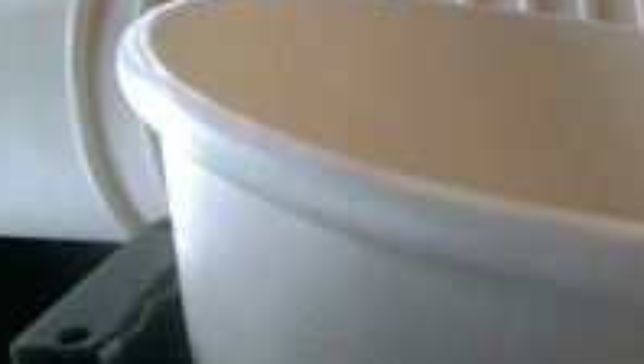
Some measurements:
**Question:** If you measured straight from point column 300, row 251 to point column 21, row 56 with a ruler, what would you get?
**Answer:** 161 mm

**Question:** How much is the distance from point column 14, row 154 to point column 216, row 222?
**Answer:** 154 mm

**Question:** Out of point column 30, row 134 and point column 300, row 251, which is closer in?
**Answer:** point column 300, row 251

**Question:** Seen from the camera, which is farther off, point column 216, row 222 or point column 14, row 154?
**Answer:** point column 14, row 154

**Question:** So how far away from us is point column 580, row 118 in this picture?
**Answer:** 101 mm

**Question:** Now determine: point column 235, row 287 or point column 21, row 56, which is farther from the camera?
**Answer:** point column 21, row 56

